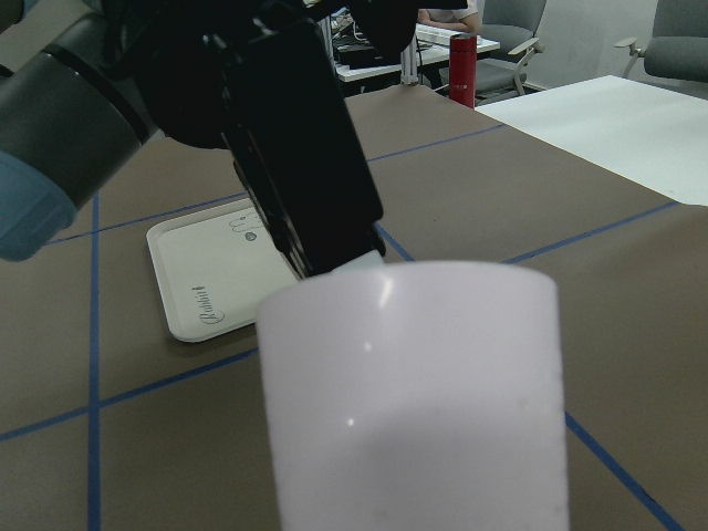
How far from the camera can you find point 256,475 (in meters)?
0.437

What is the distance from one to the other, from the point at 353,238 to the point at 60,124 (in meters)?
0.164

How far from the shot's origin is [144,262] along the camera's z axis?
0.739 m

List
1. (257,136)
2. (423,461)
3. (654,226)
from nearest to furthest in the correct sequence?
(423,461), (257,136), (654,226)

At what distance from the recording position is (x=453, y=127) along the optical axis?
3.514 ft

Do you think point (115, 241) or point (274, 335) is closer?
point (274, 335)

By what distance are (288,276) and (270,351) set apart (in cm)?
51.5

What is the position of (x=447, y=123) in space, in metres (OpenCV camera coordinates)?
(0.197, -0.300, 1.093)

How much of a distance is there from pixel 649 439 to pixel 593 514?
9.3cm

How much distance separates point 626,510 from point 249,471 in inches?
11.83

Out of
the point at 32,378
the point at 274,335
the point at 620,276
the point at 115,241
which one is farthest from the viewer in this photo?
the point at 115,241

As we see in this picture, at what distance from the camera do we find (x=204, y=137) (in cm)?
24.0

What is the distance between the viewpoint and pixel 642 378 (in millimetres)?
482

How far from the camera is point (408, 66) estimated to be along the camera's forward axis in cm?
131.7

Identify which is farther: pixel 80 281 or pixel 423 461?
pixel 80 281

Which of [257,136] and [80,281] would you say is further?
[80,281]

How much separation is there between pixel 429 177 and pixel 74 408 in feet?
2.051

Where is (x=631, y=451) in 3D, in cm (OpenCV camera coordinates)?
(22.8, 15.5, 42.1)

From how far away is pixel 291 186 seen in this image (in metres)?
0.204

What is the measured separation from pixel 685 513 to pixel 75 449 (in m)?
0.515

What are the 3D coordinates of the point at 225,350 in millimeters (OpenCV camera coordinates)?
(-145, 96, 571)

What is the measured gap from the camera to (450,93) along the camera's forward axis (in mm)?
1278

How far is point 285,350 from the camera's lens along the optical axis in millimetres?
157
